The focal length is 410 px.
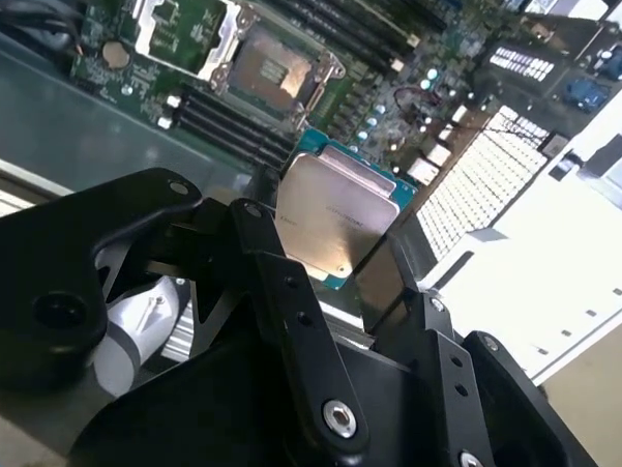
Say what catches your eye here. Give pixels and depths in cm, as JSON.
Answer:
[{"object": "cpu", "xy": [338, 213], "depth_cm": 14.2}, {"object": "open socket", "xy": [268, 73], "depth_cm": 33.1}]

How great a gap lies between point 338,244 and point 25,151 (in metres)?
0.225

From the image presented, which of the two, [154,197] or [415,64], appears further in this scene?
[415,64]

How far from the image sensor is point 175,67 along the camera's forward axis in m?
0.327

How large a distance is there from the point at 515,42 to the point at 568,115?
0.286 feet

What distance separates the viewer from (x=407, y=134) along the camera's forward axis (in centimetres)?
36.0

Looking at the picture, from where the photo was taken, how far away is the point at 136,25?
31.3cm

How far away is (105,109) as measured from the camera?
337mm

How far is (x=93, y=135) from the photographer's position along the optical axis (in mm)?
300

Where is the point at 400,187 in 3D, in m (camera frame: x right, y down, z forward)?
(0.030, -0.016, 0.139)

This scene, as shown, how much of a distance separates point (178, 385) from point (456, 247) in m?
0.234

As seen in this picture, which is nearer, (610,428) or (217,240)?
(217,240)

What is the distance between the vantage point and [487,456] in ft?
0.228

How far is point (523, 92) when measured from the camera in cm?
26.7

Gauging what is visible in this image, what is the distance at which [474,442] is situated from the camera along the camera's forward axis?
71 millimetres

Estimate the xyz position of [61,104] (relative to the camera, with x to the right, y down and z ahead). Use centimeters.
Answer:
(-19.0, -9.9, 30.9)

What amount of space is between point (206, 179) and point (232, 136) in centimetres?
4.9

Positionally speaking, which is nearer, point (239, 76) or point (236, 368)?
point (236, 368)
